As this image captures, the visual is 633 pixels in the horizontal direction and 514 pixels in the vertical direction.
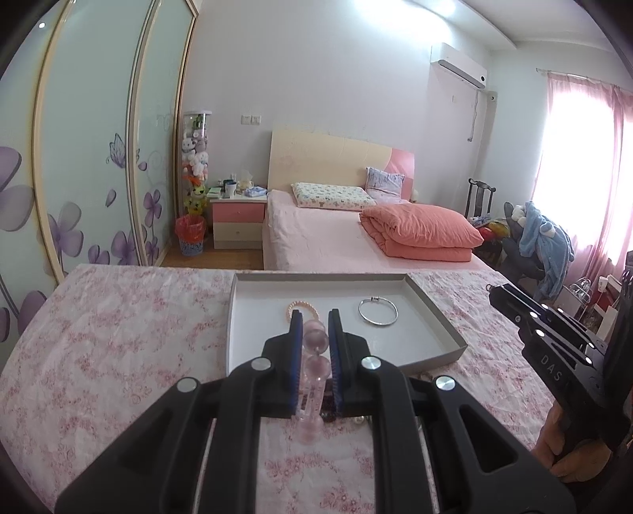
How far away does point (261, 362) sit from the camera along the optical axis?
0.243ft

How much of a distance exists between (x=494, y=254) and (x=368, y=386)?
274.5 cm

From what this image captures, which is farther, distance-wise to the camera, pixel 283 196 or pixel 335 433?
pixel 283 196

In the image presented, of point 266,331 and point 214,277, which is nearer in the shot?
point 266,331

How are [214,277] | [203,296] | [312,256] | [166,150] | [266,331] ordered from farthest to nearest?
[166,150] → [312,256] → [214,277] → [203,296] → [266,331]

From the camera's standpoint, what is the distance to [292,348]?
0.274ft

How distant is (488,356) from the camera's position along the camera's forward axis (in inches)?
12.34

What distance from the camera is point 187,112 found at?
158.9 centimetres

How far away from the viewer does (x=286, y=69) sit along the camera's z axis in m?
1.70

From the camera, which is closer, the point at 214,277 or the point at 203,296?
the point at 203,296

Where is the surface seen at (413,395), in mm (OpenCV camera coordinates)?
(30, 43, 62)

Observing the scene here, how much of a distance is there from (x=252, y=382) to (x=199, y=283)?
388mm

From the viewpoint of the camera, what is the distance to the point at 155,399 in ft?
0.64

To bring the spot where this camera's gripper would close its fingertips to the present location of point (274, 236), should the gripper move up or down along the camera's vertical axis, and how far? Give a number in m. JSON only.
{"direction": "up", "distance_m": 0.166}

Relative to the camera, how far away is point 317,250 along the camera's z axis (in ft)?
4.18

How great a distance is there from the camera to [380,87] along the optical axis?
6.349 ft

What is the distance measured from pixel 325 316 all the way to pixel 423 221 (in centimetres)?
114.1

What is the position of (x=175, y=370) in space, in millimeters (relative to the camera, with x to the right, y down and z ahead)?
(-172, 138, 239)

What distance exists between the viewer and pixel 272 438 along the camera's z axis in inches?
7.63

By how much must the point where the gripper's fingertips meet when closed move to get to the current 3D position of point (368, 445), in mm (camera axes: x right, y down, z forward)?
(56, 162, 64)

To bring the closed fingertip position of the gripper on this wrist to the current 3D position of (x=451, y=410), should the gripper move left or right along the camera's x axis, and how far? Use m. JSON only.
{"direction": "right", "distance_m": 0.038}

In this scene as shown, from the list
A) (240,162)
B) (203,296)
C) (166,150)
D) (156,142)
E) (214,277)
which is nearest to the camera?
(203,296)

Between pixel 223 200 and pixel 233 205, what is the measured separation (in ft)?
0.30

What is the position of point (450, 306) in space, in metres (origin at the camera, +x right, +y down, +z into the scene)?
(0.279, 0.100, 0.440)

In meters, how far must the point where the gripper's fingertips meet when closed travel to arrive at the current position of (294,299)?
0.28

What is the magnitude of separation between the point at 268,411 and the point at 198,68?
8.173 ft

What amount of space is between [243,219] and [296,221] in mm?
588
